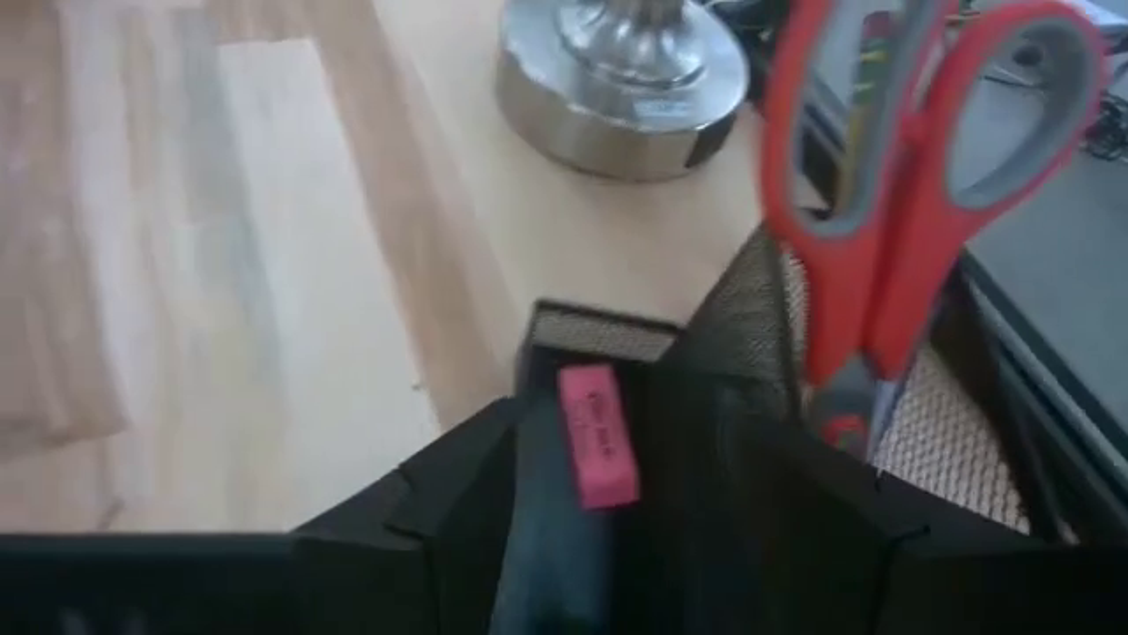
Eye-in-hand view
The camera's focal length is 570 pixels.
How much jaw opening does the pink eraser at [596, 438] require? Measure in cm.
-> 2.0 centimetres
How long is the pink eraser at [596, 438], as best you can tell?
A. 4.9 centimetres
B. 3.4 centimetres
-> A.
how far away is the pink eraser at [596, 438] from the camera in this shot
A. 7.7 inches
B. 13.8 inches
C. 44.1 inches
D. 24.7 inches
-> A.
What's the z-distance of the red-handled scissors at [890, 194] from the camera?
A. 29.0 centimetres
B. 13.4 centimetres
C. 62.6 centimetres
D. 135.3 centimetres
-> B.
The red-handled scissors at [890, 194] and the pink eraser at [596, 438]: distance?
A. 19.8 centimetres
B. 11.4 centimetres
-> B.
